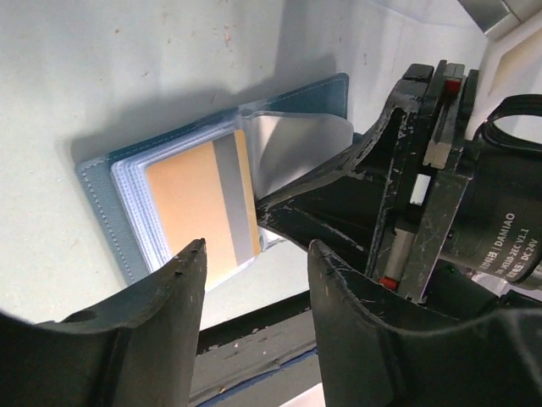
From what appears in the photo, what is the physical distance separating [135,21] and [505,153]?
157mm

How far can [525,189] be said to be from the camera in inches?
5.34

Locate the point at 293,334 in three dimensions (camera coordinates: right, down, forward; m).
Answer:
(0.019, 0.115, 0.319)

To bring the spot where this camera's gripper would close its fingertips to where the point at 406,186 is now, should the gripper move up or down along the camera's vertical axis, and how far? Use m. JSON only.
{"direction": "up", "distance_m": 0.026}

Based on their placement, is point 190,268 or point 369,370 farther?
point 190,268

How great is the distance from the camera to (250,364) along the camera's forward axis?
0.990ft

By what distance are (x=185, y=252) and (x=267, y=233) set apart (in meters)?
0.111

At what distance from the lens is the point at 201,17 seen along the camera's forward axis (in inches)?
6.35

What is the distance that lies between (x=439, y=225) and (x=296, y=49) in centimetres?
12.0

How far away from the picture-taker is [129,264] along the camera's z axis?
195 mm

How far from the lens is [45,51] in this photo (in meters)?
0.133

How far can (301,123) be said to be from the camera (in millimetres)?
216

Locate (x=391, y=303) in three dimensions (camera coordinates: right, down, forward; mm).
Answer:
(28, 23, 85)

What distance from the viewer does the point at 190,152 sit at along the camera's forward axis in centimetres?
17.4

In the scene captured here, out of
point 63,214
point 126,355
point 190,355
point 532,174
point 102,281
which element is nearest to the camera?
point 126,355

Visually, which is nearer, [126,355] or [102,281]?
[126,355]

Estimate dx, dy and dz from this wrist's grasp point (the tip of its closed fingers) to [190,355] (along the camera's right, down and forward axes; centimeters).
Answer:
(-2.0, 2.9, -3.5)

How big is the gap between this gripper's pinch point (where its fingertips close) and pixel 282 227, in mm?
65

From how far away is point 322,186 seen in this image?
180 mm

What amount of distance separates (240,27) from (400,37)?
4.77 inches

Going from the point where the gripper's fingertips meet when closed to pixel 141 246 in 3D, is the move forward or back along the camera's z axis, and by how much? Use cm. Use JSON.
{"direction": "forward", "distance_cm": 4.1}

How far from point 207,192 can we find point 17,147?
0.084 metres

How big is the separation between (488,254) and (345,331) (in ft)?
0.296

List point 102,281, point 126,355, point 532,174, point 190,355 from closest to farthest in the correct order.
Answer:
1. point 126,355
2. point 190,355
3. point 532,174
4. point 102,281

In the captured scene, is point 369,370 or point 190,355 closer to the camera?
point 369,370

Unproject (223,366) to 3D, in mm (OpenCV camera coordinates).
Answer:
(-38, 127, 282)

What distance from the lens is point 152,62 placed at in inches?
6.19
